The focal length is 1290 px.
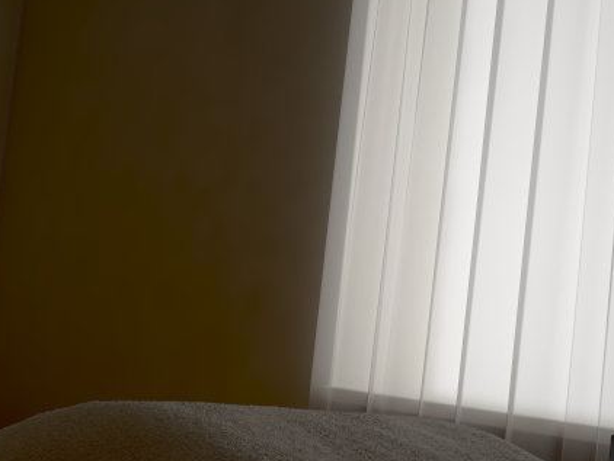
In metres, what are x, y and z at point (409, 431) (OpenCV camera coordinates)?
(0.11, 0.23, 1.50)

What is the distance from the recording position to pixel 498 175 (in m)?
3.20

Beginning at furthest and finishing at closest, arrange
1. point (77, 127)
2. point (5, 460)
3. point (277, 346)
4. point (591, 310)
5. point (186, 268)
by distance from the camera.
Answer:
point (77, 127)
point (186, 268)
point (277, 346)
point (591, 310)
point (5, 460)

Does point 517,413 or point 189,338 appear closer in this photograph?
point 517,413

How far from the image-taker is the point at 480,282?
3182mm

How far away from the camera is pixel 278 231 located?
12.4ft

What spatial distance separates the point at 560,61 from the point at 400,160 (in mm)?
501

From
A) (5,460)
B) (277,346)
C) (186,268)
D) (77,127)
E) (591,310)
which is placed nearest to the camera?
(5,460)

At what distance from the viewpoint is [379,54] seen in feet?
11.4

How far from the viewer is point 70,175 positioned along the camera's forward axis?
4447 mm

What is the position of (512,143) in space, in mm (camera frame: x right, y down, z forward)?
(495, -213, 3205)

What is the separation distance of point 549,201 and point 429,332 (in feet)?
1.45

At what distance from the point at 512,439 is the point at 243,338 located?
1.01 metres

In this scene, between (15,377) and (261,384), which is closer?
(261,384)

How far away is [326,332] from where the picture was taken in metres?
3.50

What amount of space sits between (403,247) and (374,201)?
18cm

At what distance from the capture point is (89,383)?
13.9 ft

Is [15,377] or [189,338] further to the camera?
[15,377]

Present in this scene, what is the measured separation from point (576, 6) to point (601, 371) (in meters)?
0.85

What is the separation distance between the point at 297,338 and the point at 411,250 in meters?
0.51

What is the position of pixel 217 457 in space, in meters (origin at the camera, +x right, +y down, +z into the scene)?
(-0.08, 0.21, 1.19)

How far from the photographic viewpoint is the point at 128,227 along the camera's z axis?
13.8 feet

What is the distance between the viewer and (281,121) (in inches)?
151
